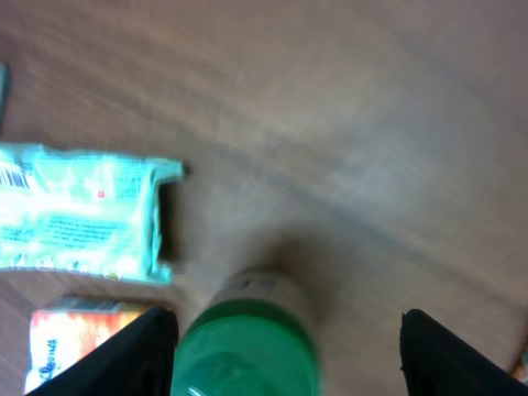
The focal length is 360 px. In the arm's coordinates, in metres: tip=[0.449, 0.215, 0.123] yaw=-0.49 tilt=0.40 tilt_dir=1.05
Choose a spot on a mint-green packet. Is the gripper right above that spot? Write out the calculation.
Mint-green packet: pixel (73, 210)
Spot straight below the gripper: (293, 244)
Gap right in the picture ≈ -0.127 m
Gap up in the picture ≈ 0.022 m
Picture right, in the arm's axes = (cos(yaw), sin(yaw)) = (cos(-0.49), sin(-0.49)) = (0.882, -0.471)
Picture up, in the arm's axes = (-sin(yaw), cos(yaw)) = (0.471, 0.882)
Move = gap right × picture right + gap up × picture up = -0.127 × (0.882, -0.471) + 0.022 × (0.471, 0.882) = (-0.102, 0.079) m
New position = tip + move = (0.449, 0.215) + (-0.102, 0.079) = (0.347, 0.294) m
Length of the move = √((-0.102)² + 0.079²) = 0.129 m
Lined up (within 0.02 m)? 0.129 ≥ 0.02, so no
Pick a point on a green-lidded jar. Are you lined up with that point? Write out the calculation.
Green-lidded jar: pixel (246, 351)
Spot straight below the gripper: (293, 244)
Gap right in the picture ≈ -0.017 m
Gap up in the picture ≈ -0.021 m
Picture right, in the arm's axes = (cos(yaw), sin(yaw)) = (cos(-0.49), sin(-0.49)) = (0.882, -0.471)
Picture up, in the arm's axes = (-sin(yaw), cos(yaw)) = (0.471, 0.882)
Move = gap right × picture right + gap up × picture up = -0.017 × (0.882, -0.471) + (-0.021) × (0.471, 0.882) = (-0.025, -0.011) m
New position = tip + move = (0.449, 0.215) + (-0.025, -0.011) = (0.424, 0.204) m
Length of the move = √((-0.025)² + (-0.011)²) = 0.027 m
Lined up (within 0.02 m)? 0.027 ≥ 0.02, so no
